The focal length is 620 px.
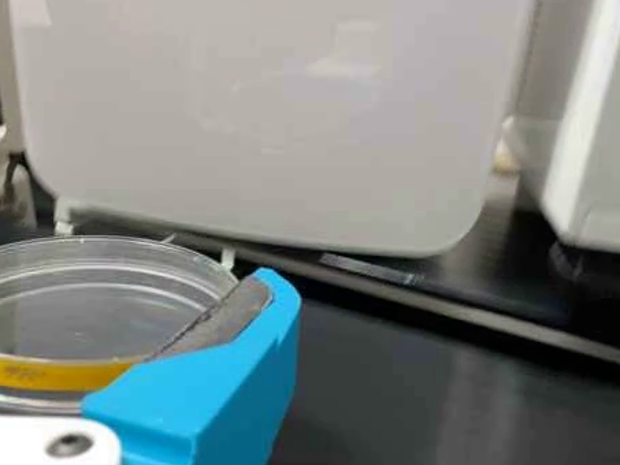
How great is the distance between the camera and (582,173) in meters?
0.252

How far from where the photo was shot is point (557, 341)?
10.10 inches

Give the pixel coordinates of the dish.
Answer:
(70, 264)

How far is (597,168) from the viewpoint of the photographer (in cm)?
25.1

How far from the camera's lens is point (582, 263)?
267 millimetres

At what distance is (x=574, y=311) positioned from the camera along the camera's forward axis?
267 millimetres
